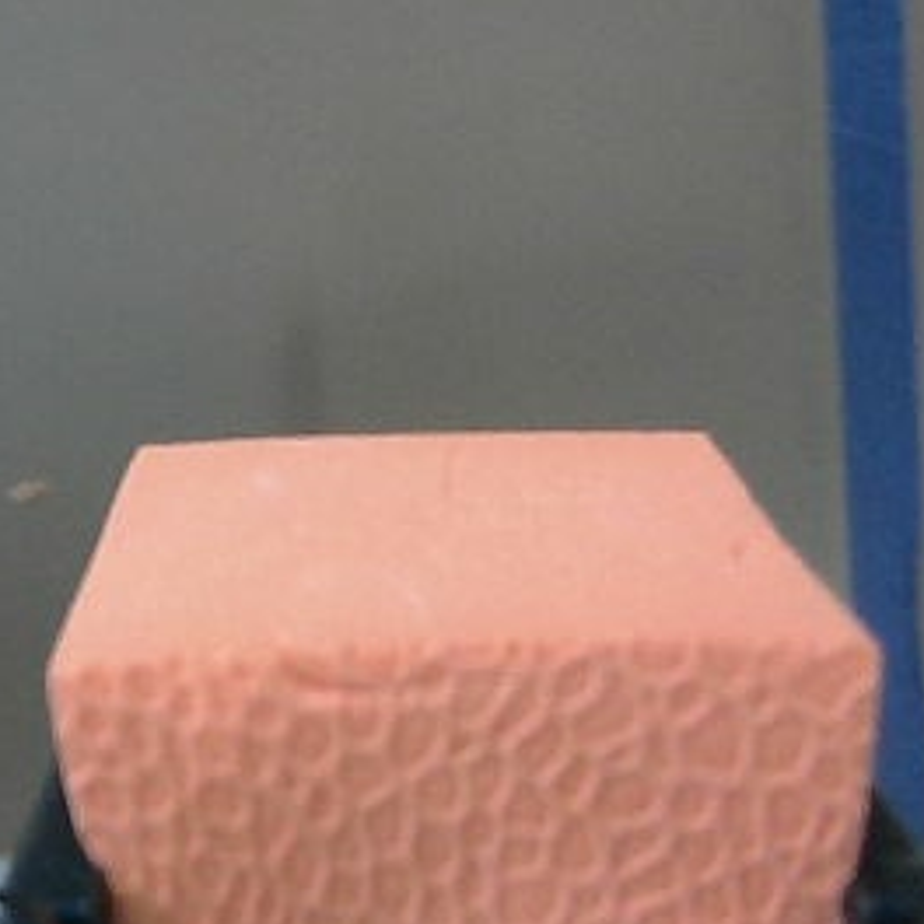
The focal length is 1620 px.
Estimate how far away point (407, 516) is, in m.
0.141
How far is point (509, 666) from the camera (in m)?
0.116
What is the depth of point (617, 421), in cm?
20.8
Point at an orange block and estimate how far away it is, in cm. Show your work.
Location: (463, 743)
Edge pixels: (78, 829), (859, 829)
Apparent size = 859 − 78 = 781 px
Real size ≈ 5.7 cm
Distance = focal length × real size / apparent size = 1620 × 5.7 / 781 = 11.8 cm
